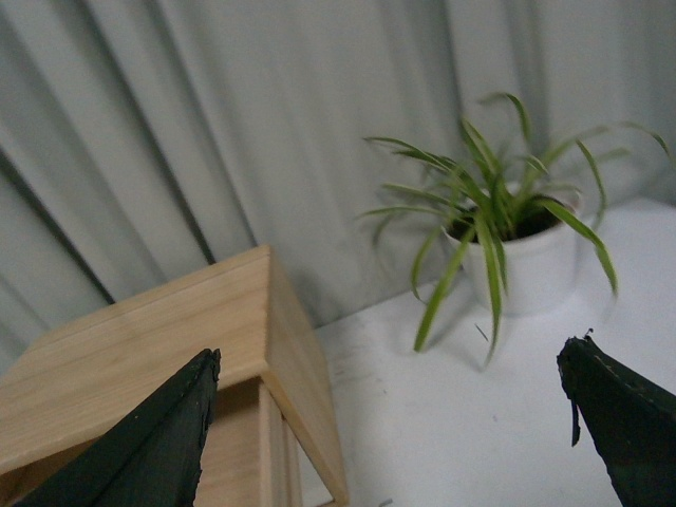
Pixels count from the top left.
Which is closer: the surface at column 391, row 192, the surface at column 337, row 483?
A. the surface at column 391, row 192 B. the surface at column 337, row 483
B. the surface at column 337, row 483
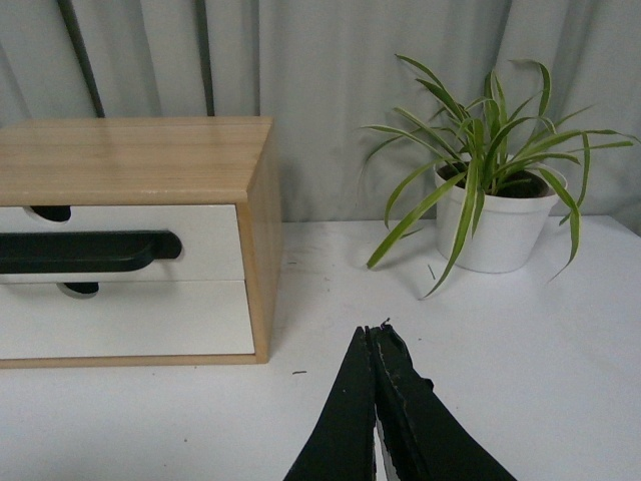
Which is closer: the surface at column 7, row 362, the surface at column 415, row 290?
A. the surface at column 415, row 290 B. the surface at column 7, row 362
B. the surface at column 7, row 362
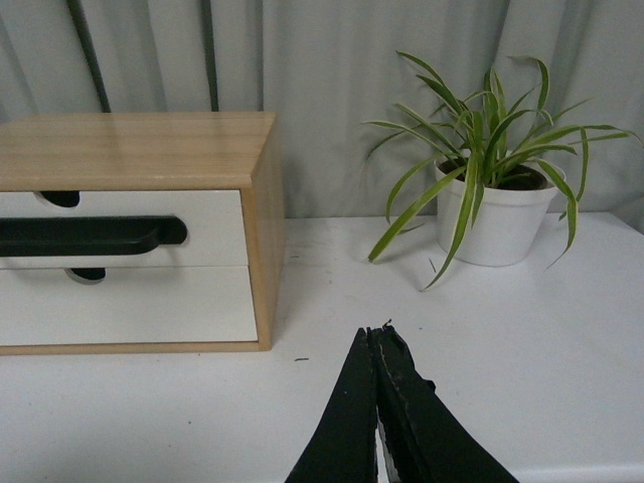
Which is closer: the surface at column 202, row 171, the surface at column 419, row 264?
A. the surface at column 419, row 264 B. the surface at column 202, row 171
B. the surface at column 202, row 171
